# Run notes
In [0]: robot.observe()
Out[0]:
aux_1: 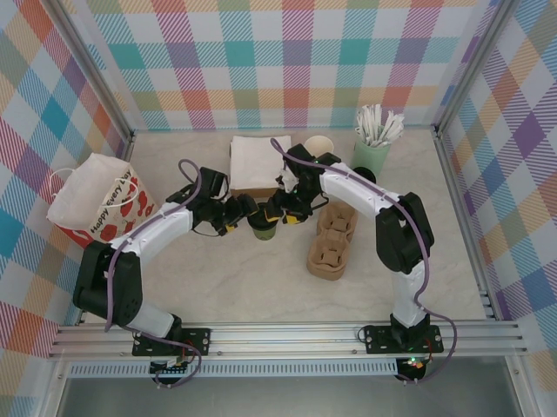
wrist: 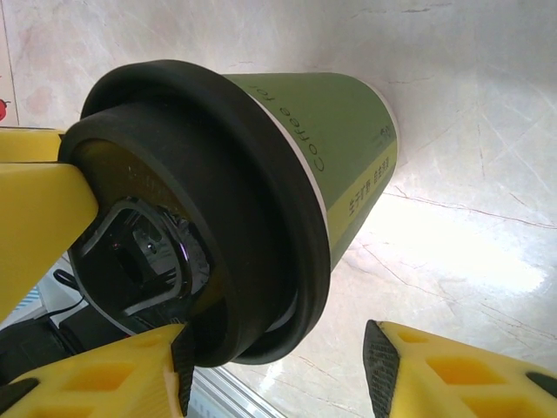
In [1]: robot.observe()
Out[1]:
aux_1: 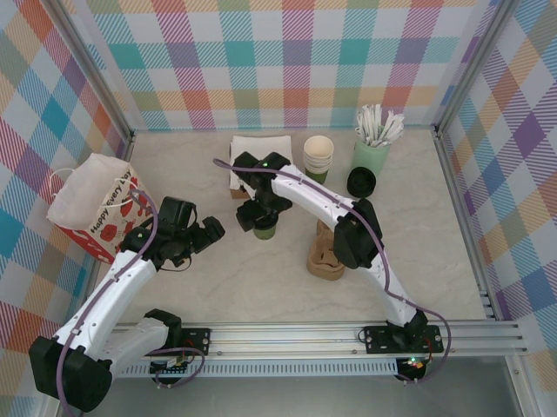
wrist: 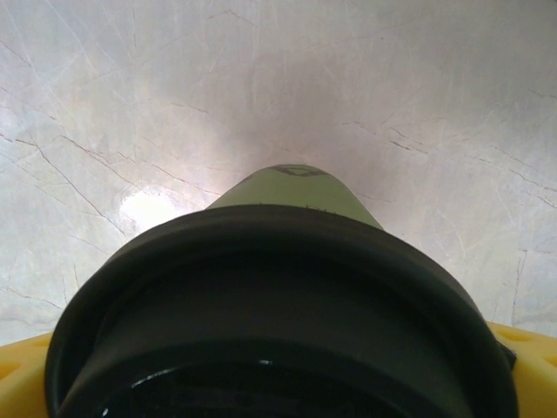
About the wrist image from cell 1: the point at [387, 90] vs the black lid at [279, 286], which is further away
The point at [387, 90].
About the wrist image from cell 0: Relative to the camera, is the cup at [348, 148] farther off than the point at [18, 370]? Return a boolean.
False
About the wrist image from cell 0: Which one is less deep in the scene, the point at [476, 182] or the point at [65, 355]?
The point at [476, 182].
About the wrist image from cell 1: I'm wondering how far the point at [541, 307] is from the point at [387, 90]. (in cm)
14 cm.
